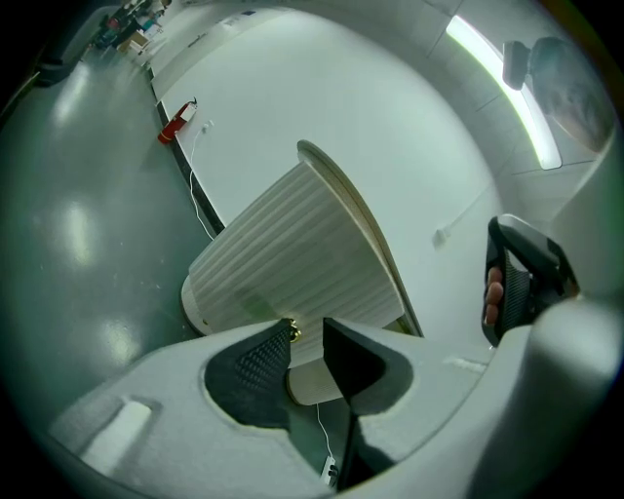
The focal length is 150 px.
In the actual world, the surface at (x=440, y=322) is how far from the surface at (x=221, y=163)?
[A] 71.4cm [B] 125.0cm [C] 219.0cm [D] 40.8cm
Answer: [C] 219.0cm
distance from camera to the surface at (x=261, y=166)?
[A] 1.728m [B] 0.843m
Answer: [B] 0.843m
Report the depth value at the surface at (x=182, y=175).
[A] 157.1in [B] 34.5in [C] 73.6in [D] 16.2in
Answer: [B] 34.5in
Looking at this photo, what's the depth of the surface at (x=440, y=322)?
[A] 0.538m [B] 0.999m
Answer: [B] 0.999m
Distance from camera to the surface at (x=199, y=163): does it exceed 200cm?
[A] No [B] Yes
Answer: [A] No
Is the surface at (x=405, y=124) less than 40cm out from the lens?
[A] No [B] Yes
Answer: [A] No
